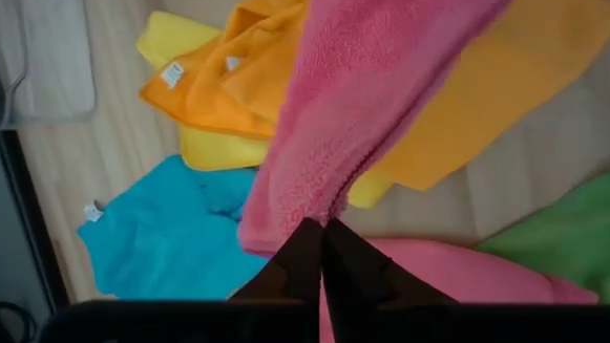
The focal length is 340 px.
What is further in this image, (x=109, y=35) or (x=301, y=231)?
(x=109, y=35)

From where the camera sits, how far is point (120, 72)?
0.373 m

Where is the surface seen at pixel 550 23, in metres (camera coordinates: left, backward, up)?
(-0.180, -0.254, 0.108)

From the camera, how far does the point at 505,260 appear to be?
27.2 cm

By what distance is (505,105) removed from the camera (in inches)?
10.03

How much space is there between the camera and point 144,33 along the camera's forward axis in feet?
1.149

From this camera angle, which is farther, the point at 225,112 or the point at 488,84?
the point at 225,112

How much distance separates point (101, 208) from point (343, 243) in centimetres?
42.0

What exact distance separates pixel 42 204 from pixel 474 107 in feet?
1.701

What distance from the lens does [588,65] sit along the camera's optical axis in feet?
0.832

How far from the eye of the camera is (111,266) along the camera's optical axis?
405 millimetres

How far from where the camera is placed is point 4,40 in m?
0.416

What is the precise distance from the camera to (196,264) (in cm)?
36.4

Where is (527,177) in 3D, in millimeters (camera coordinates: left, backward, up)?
(-180, -279, -5)

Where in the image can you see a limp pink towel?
[377,103]

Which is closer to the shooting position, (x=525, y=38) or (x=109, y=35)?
(x=525, y=38)

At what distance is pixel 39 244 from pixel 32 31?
270 millimetres

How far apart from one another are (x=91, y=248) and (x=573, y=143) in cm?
51.3
